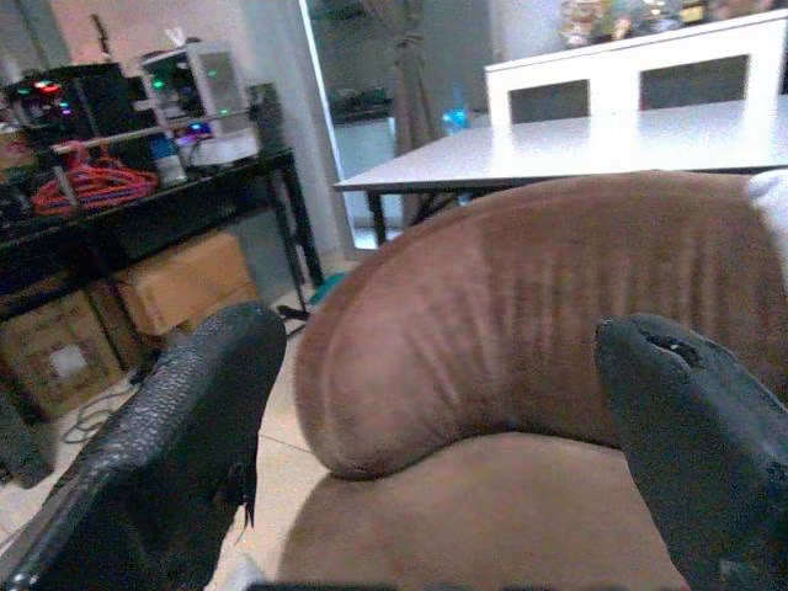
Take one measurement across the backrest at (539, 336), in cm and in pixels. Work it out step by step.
True span ≈ 38.0 cm
Edge pixels: (520, 189), (552, 433)
Span in pixels = √((552 - 520)² + (433 - 189)²) = 246 px
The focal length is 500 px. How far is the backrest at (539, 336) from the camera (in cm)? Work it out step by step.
Distance from the camera = focal length × true span / span in pixels = 500 × 38.0 / 246 = 77.2 cm
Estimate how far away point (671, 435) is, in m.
0.074
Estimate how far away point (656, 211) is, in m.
0.664
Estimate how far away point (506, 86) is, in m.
1.455
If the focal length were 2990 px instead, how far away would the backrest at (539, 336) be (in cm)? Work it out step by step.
Distance from the camera = focal length × true span / span in pixels = 2990 × 38.0 / 246 = 461.9 cm
